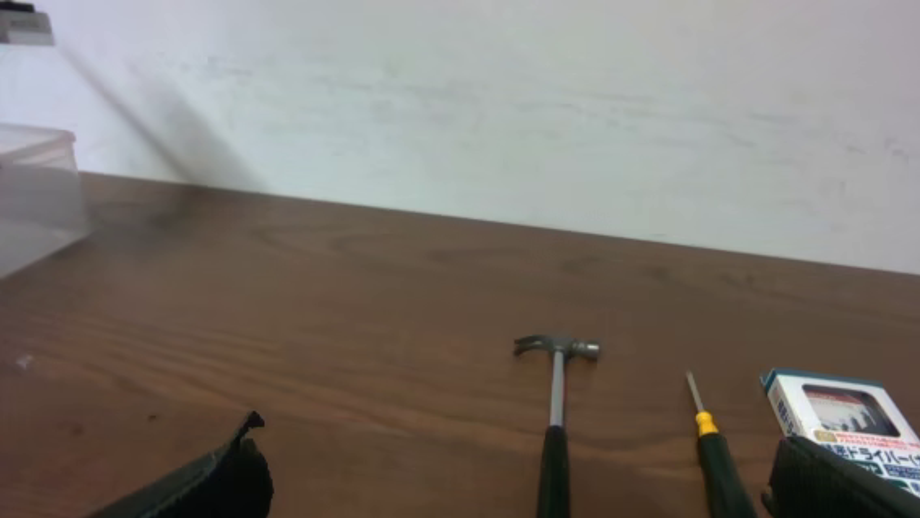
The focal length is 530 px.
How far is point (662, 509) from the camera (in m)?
0.30
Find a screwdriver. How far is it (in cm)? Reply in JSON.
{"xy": [734, 517], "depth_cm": 27.9}
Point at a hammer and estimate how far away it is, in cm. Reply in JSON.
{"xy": [554, 487], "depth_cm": 29.0}
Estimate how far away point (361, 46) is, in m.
0.54
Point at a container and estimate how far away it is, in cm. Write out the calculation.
Pixel: (44, 221)
Edge pixels: (44, 129), (44, 255)
Apparent size = 255 - 129 = 126 px
Real size: about 11.5 cm
Distance = focal length * real size / apparent size = 530 * 11.5 / 126 = 48.4 cm
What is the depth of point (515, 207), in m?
0.61
